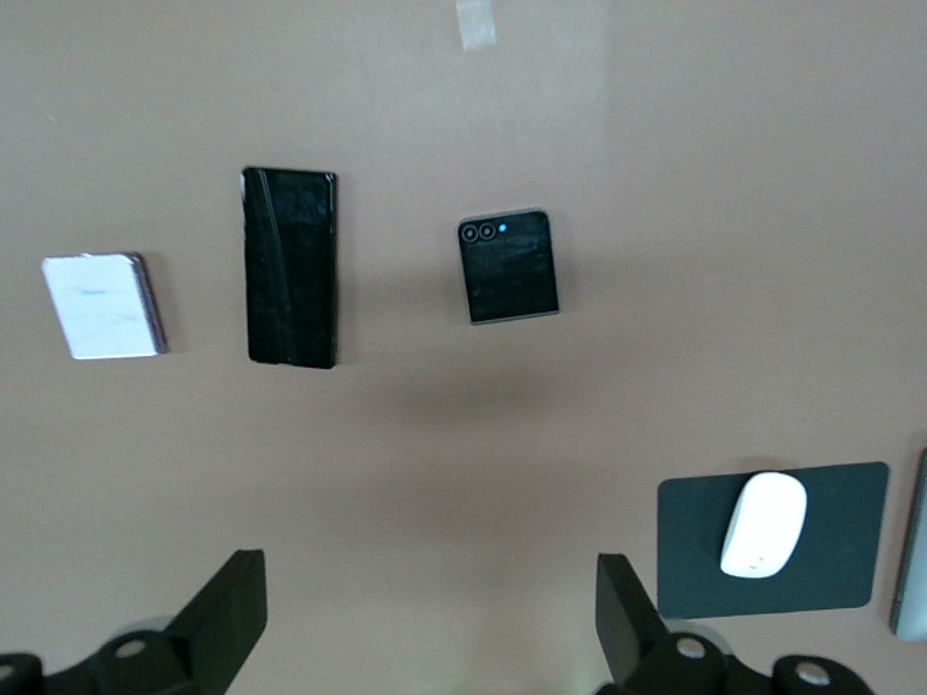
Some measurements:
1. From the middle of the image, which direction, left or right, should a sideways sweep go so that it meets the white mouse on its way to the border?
right
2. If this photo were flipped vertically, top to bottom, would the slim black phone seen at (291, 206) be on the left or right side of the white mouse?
left
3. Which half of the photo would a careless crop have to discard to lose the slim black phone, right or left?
left
